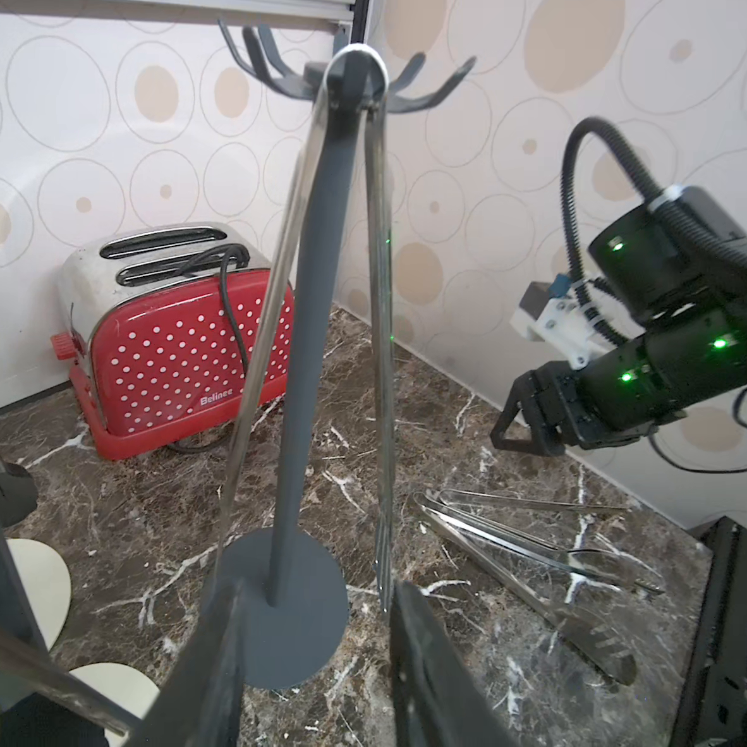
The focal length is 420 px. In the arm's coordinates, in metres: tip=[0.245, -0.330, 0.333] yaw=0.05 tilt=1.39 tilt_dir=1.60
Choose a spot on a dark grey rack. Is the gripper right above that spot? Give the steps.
Dark grey rack: pixel (299, 382)
Spot straight below the gripper: below the image
Gap right in the image ≈ -0.002 m
Gap up in the image ≈ 0.138 m
Image right, in the arm's axes = (cos(yaw), sin(yaw)) = (cos(0.05), sin(0.05)) = (0.999, 0.050)
Image up, in the arm's axes = (-sin(yaw), cos(yaw)) = (-0.050, 0.999)
Move = gap right * image right + gap up * image up = -0.002 * (0.999, 0.050) + 0.138 * (-0.050, 0.999) = (-0.009, 0.138) m
Goal = tip + move = (0.245, -0.330) + (-0.009, 0.138) = (0.236, -0.192) m
Distance to move = sqrt((-0.009)^2 + 0.138^2) = 0.138 m
Lined up (within 0.02 m)? 0.138 >= 0.02, so no
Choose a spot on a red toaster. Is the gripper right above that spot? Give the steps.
Red toaster: pixel (188, 357)
Spot straight below the gripper: below the image
Gap right in the image ≈ -0.119 m
Gap up in the image ≈ 0.337 m
Image right, in the arm's axes = (cos(yaw), sin(yaw)) = (cos(0.05), sin(0.05)) = (0.999, 0.050)
Image up, in the arm's axes = (-sin(yaw), cos(yaw)) = (-0.050, 0.999)
Move = gap right * image right + gap up * image up = -0.119 * (0.999, 0.050) + 0.337 * (-0.050, 0.999) = (-0.136, 0.331) m
Goal = tip + move = (0.245, -0.330) + (-0.136, 0.331) = (0.109, 0.001) m
Distance to move = sqrt((-0.136)^2 + 0.331^2) = 0.358 m
Lined up (within 0.02 m)? 0.358 >= 0.02, so no
